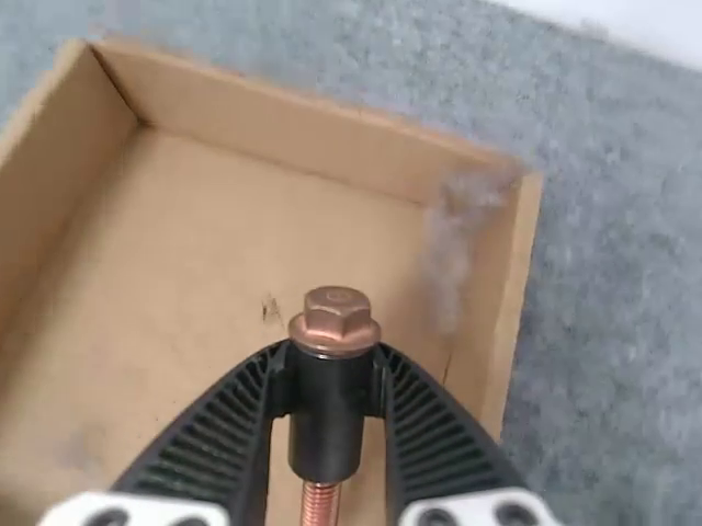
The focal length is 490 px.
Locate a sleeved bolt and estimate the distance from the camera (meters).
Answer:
[335, 321], 0.107 meters

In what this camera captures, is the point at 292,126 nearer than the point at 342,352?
No

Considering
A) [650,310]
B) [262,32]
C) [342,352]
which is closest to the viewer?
[342,352]

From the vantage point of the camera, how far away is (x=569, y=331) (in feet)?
0.58

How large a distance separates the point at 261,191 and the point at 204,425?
112 millimetres

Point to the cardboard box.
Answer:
(306, 119)

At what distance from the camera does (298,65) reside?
20.9cm

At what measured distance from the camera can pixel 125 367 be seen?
161 mm

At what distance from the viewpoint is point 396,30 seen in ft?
0.72

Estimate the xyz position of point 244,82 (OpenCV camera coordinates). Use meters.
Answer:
(-0.037, -0.056, 0.154)

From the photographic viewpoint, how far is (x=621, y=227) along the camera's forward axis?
193mm

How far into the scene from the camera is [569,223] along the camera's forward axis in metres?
0.19

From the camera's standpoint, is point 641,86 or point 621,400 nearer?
point 621,400

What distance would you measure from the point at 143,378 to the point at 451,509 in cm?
12.0

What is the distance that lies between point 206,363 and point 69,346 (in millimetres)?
45

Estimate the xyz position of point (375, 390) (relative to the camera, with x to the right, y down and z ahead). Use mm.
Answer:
(3, 29, 114)

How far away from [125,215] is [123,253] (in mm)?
15

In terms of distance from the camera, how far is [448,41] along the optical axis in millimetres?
221

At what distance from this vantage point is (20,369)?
0.520ft
